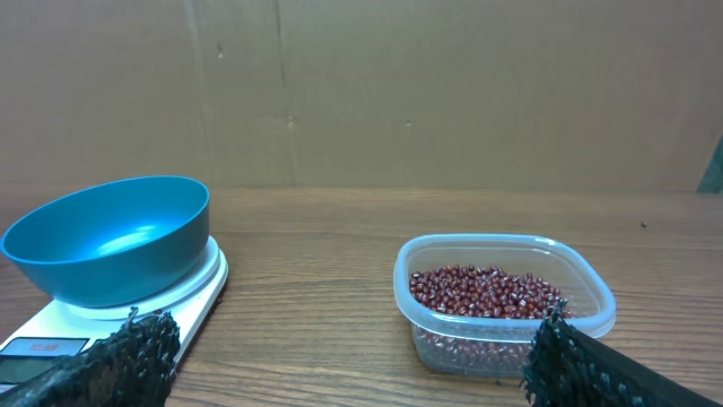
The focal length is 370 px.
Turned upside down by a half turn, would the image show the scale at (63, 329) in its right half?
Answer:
Yes
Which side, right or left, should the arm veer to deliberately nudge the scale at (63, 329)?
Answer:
Left
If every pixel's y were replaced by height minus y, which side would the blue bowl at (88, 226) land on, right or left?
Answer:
Left
